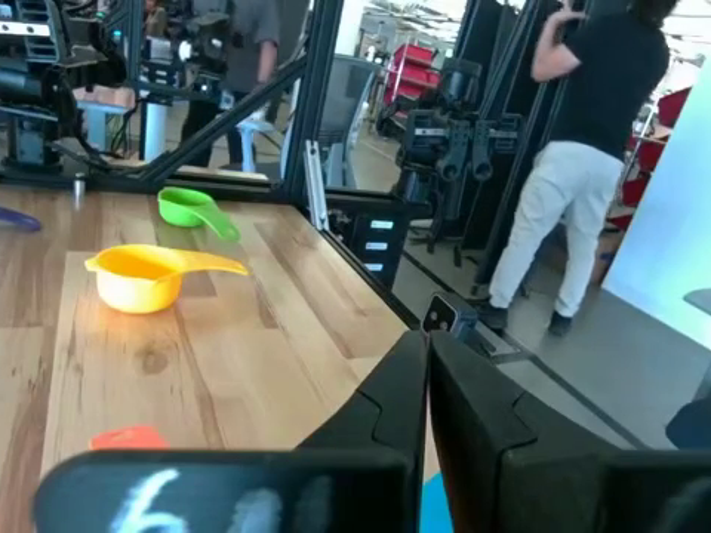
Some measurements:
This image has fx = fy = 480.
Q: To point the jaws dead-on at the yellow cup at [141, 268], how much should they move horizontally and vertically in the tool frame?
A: 240 millimetres left and 94 millimetres down
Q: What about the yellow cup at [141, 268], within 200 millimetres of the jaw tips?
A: Nope
